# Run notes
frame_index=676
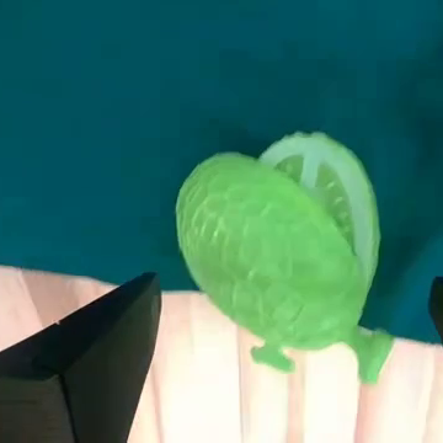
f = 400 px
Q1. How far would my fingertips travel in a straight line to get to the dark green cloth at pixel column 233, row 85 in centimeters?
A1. 6.9

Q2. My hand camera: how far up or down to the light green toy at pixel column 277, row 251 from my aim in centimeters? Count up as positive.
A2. 1.2

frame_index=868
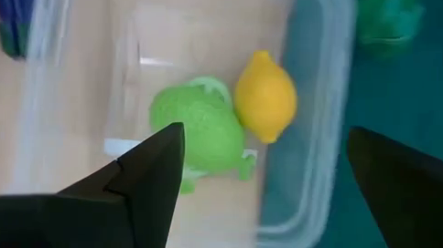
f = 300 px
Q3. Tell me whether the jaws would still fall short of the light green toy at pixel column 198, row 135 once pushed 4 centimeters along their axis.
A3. Yes.

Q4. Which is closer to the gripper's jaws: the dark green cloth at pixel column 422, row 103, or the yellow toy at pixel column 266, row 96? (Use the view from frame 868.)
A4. yellow toy

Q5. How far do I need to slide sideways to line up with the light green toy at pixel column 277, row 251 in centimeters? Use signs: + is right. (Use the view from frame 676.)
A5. -0.5

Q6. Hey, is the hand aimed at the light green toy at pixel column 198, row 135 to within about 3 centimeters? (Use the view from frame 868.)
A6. No.

